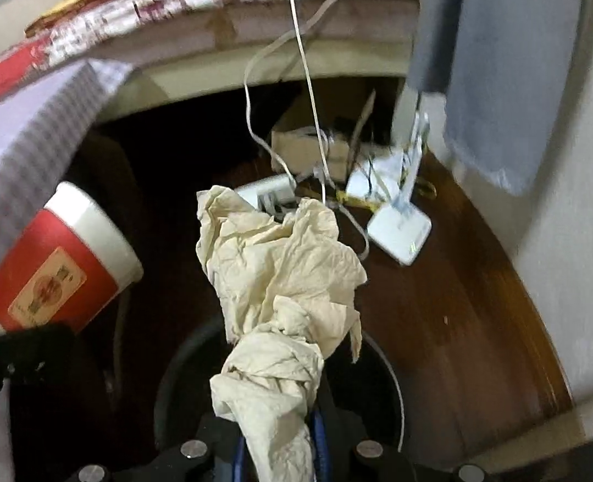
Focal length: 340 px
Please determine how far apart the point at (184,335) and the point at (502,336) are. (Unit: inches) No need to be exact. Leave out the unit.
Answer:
24
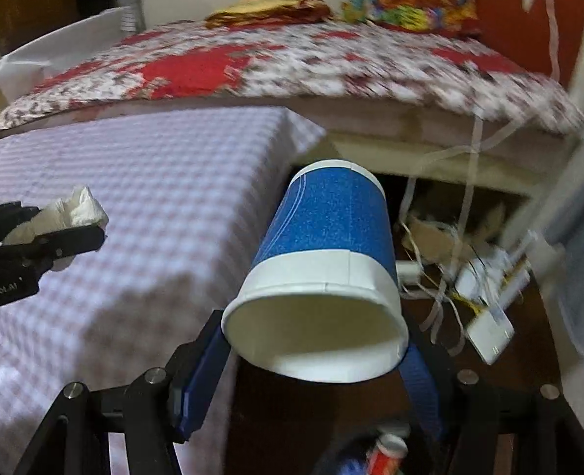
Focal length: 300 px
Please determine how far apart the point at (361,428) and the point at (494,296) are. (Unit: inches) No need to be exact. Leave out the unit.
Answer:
23
